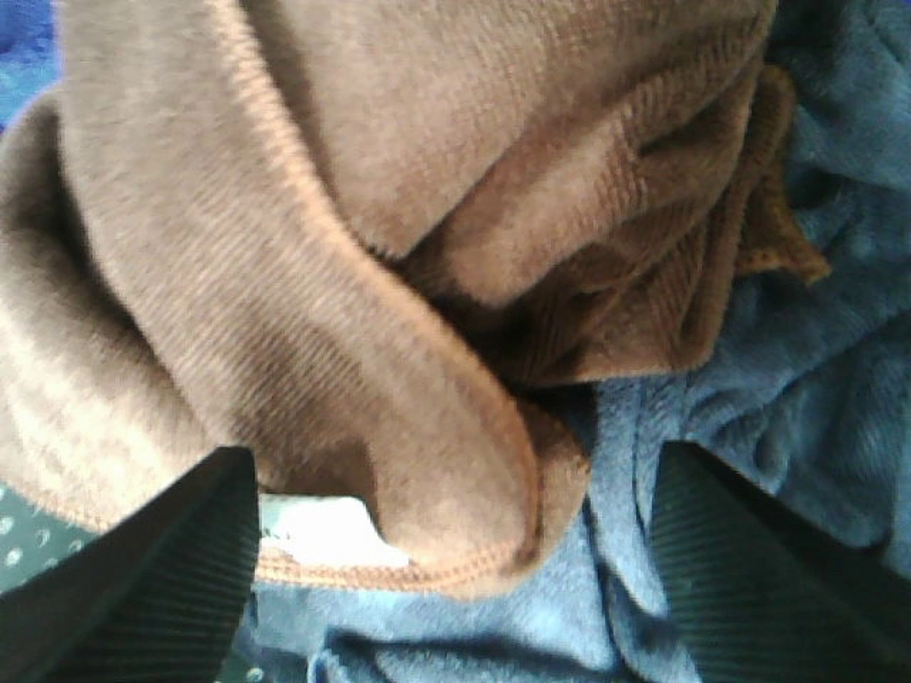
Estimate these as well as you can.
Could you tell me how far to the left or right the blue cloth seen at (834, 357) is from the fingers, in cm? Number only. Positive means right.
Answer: 8.4
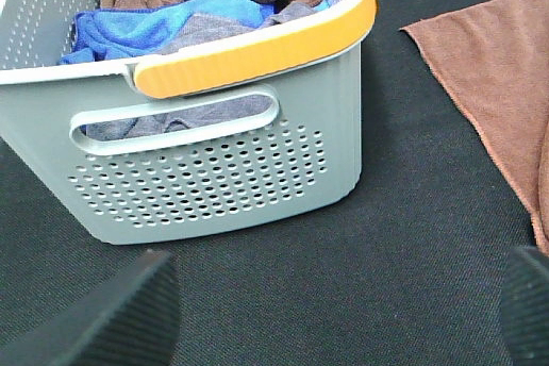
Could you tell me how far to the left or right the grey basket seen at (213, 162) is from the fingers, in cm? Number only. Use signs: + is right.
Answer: -8.1
